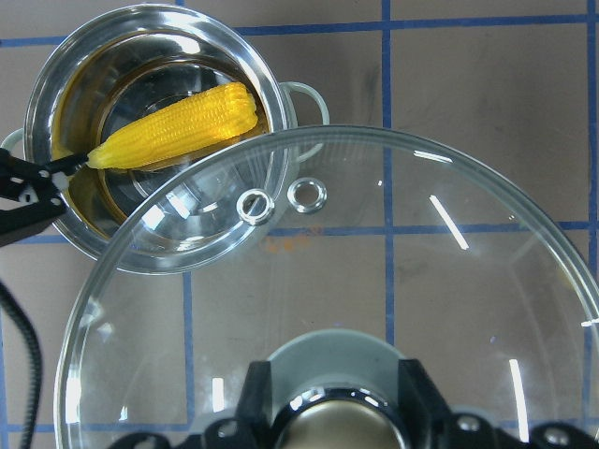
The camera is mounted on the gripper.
Please tell me the depth of the spot at pixel 182,141 as seen from the camera. (in centimetres) Answer in a sentence. Its depth is about 42.6 centimetres.
From the camera, how far is the spot at pixel 305,112? (in centimetres) Answer in a sentence. The spot at pixel 305,112 sits about 50.8 centimetres away.
How far back from the lens is the spot at pixel 310,262? (in centimetres) Tell me briefly. Depth: 50.3 centimetres.
Distance of the spot at pixel 504,317 from the lens? (in centimetres) Answer in a sentence. It's 47.7 centimetres away.
Depth of the spot at pixel 433,64 from the viewer? (in centimetres) Answer in a sentence. The spot at pixel 433,64 sits about 50.1 centimetres away.
In this picture, how far from the camera is the spot at pixel 546,109? (in centimetres) Tell me briefly. Estimated at 49.9 centimetres.
